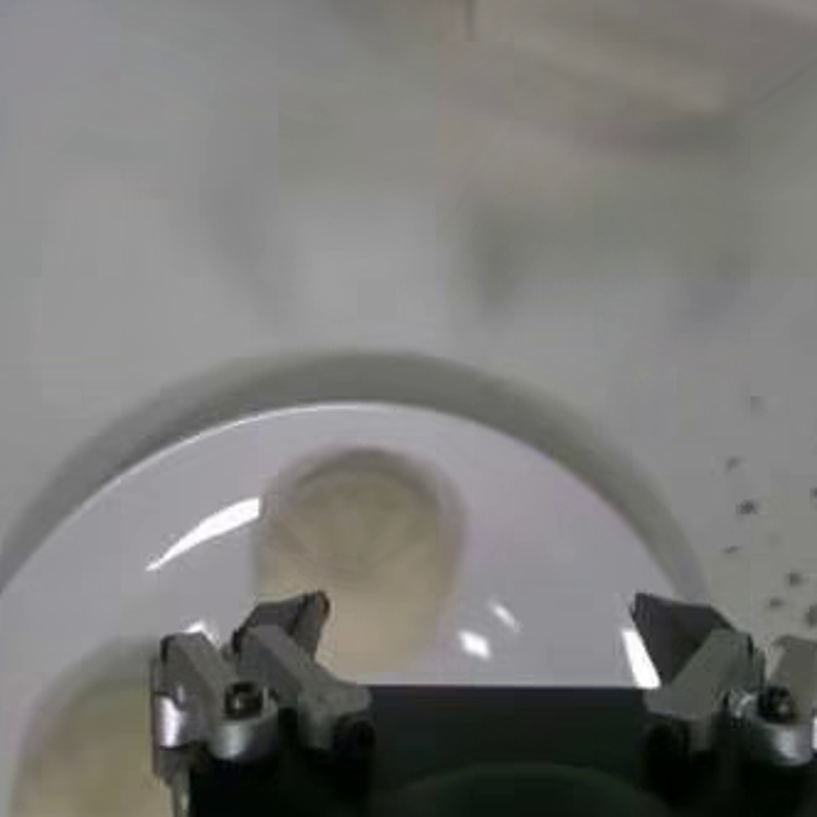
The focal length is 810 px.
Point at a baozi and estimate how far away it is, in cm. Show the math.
Location: (355, 527)
Edge pixels: (284, 478), (435, 623)
Apparent size = √((435 − 284)² + (623 − 478)²) = 209 px
Real size ≈ 8.8 cm
Distance from the camera = focal length × real size ÷ apparent size = 810 × 8.8 ÷ 209 = 34.1 cm
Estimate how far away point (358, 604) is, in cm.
33.8
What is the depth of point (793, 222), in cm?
37.2
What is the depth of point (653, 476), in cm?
35.9
